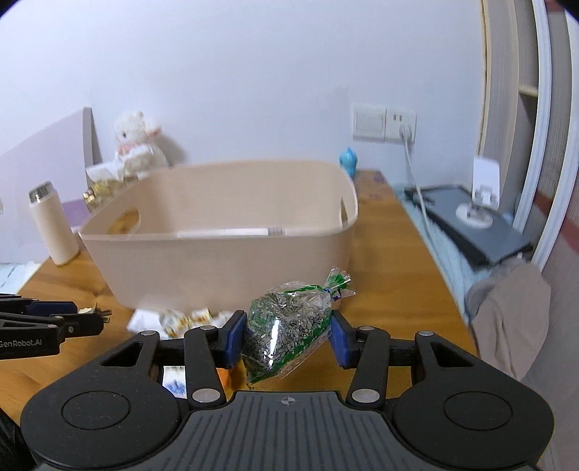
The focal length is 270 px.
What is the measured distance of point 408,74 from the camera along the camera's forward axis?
52.3cm

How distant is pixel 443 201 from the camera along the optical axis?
58.2cm

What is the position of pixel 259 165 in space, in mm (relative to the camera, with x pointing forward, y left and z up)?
(366, 36, 124)

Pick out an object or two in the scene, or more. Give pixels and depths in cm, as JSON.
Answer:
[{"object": "dark tray", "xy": [497, 239], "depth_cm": 44.9}, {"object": "beige plastic basket", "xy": [216, 261], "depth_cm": 21.3}]

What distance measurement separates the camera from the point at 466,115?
55.4 cm

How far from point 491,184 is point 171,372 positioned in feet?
2.098

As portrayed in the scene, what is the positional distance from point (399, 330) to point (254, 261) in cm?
16.7

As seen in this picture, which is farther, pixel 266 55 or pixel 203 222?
pixel 266 55

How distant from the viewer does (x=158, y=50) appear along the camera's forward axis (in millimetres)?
514

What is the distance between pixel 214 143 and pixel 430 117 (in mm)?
589

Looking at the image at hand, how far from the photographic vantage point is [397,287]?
31.1cm

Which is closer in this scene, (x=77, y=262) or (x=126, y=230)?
(x=77, y=262)

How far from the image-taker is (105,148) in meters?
0.683

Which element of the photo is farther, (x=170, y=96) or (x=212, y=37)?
(x=170, y=96)

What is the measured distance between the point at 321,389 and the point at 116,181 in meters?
0.619

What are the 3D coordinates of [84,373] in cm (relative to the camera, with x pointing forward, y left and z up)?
(5.4, 5.6, -3.3)

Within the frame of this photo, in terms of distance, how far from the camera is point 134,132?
561mm

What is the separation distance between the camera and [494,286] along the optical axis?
377 millimetres
